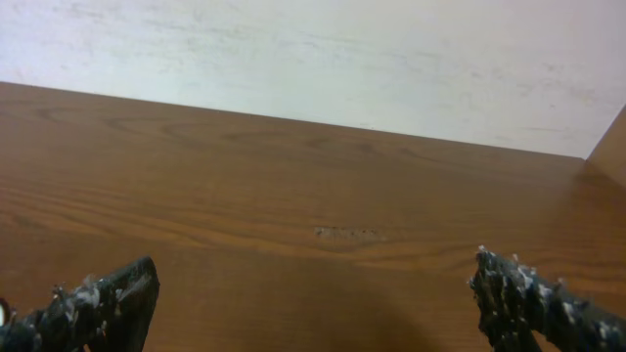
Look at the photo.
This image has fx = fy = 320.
### Work out how far pixel 122,233 is from the camera's viewpoint. A rough figure will do.
Approx. 31 cm

### From where the camera stands, is pixel 487,279 or pixel 38,180 closer?
Pixel 487,279

### depth of pixel 280,30
A rough figure will do.
Approx. 51 cm

